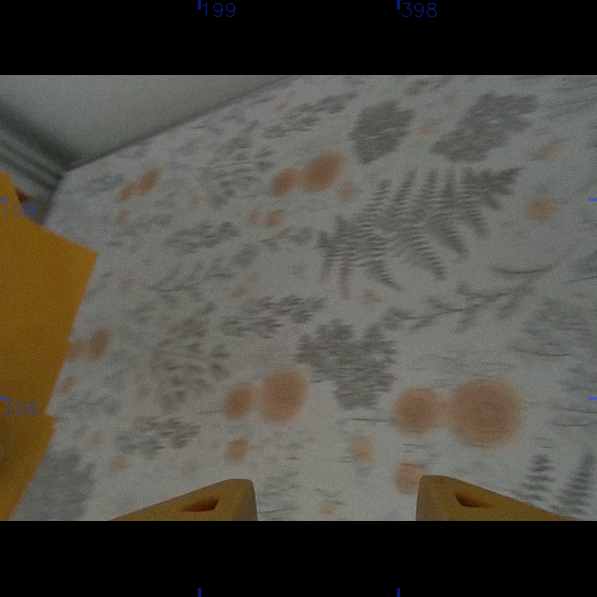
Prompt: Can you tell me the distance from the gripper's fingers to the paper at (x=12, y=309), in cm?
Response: 24.5 centimeters.

